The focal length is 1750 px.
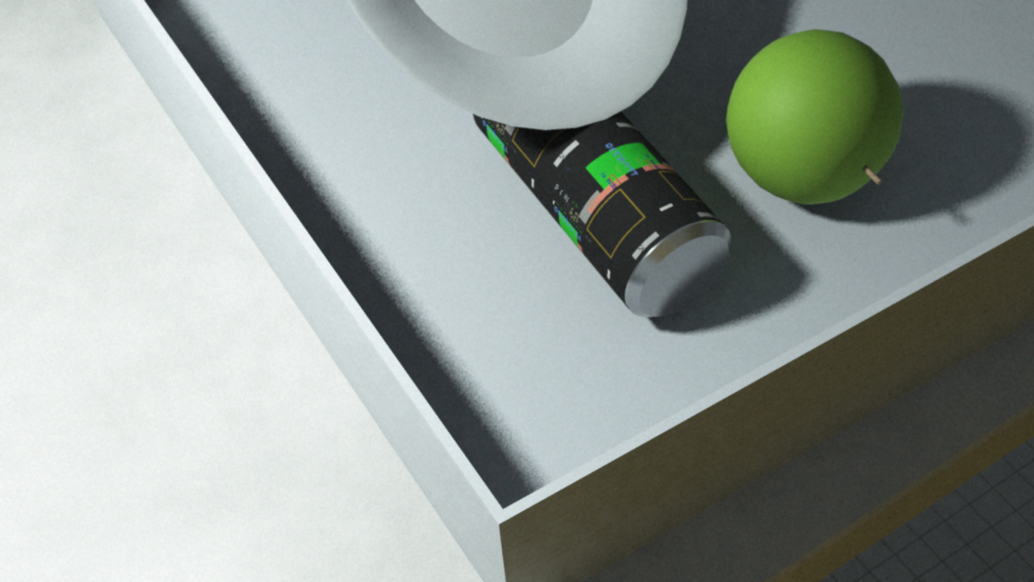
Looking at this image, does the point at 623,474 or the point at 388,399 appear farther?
the point at 388,399

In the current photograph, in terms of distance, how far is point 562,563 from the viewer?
0.660 meters

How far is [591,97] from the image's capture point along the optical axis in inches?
29.80

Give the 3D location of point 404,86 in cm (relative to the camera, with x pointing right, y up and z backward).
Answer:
(-5.4, 9.8, -84.2)

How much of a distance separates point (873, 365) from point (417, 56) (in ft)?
0.730

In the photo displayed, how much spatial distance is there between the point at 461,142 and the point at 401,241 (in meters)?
0.063

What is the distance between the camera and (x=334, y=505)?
706 millimetres

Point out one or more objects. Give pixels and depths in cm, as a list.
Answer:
- can (620, 209): 72.4 cm

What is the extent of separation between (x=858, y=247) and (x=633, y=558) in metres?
0.182

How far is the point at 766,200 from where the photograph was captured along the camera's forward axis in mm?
787

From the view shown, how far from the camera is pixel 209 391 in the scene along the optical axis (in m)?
0.744

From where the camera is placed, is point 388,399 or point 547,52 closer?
point 388,399

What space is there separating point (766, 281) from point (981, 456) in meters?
0.117

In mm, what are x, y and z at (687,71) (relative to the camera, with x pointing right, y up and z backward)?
(81, 105, -838)

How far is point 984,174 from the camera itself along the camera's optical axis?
790 millimetres

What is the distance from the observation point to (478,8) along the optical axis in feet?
2.483

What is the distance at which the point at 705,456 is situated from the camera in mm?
663
